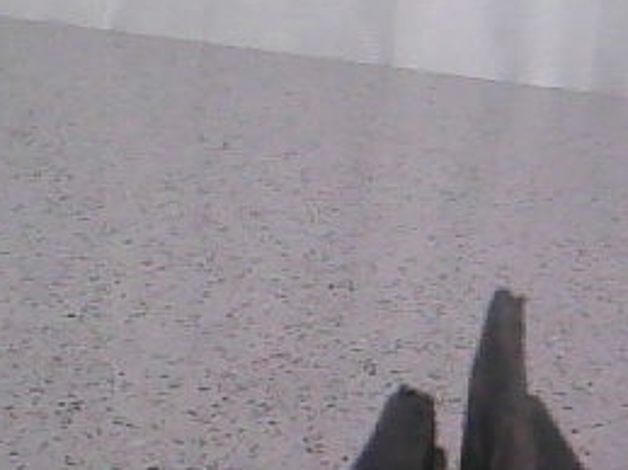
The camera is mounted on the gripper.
1. How far does the spot at (18,321) lie from the point of view of this shot?
A) 173.1 cm B) 81.3 cm C) 368.5 cm D) 38.2 cm
D
2. How long would a straight line from the spot at (168,388) to the spot at (260,330) be?
A) 7.4 cm B) 11.6 cm C) 4.8 cm D) 18.0 cm
C
3. Tell me the distance from the camera to the spot at (144,49).
A) 223.7 cm B) 106.9 cm C) 73.9 cm D) 154.7 cm
C
4. The spot at (609,88) is how far from the camera?
A) 24.1 cm B) 42.7 cm C) 75.6 cm
C
